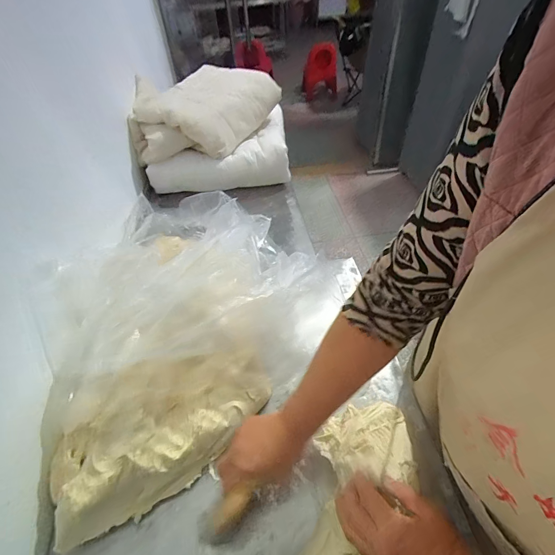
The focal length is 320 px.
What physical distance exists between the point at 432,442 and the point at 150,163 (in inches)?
42.21

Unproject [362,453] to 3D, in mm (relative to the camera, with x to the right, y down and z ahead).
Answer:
(121, 250, 462)

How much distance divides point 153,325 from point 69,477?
8.96 inches

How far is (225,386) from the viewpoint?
21.26 inches

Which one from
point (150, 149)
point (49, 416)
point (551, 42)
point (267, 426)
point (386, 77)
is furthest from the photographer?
point (386, 77)

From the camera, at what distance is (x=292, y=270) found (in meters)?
0.573

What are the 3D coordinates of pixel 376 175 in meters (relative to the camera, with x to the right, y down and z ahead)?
(0.752, -0.776, 2.466)

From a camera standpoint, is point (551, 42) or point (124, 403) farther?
point (124, 403)

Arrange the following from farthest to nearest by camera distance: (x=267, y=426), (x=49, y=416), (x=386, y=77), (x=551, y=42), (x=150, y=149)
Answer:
(x=386, y=77) → (x=150, y=149) → (x=49, y=416) → (x=267, y=426) → (x=551, y=42)

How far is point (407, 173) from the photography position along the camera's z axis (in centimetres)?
235.2

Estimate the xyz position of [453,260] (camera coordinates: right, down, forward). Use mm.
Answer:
(152, -15, 281)

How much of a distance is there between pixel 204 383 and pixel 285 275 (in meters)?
0.223

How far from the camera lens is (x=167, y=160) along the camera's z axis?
106.8 cm

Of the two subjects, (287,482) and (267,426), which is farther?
(287,482)

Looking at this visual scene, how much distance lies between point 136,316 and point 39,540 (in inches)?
13.08

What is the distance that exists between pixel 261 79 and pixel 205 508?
4.313ft

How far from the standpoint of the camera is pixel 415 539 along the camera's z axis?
332 mm

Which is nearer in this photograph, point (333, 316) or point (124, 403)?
point (124, 403)

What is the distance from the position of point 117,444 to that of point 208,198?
60.3 cm

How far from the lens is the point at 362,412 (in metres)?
0.527

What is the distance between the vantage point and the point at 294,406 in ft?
1.412

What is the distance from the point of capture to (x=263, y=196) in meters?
1.097

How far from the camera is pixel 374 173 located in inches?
97.42
